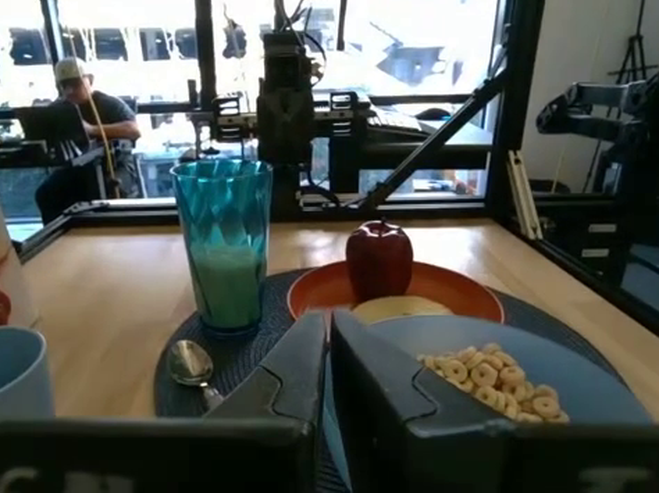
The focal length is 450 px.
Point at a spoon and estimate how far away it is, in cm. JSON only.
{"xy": [189, 363], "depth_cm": 37.2}
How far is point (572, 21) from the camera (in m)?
3.016
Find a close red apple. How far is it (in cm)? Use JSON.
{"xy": [378, 243], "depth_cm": 43.7}
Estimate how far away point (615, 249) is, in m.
0.764
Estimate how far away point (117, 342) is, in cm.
43.2
